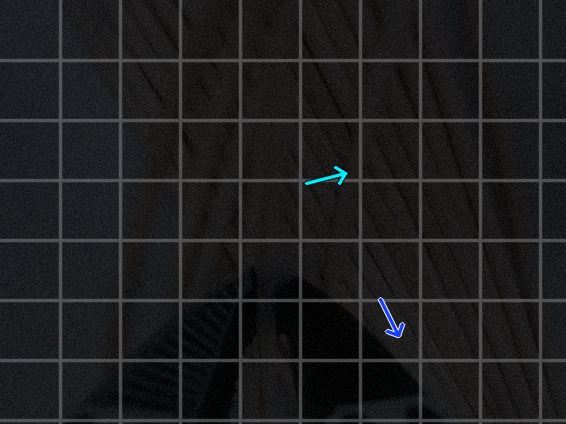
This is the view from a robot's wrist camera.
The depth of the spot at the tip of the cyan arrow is 117 millimeters.
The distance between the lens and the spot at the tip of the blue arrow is 134 millimeters.
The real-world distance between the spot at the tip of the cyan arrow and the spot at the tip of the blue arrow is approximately 57 millimeters.
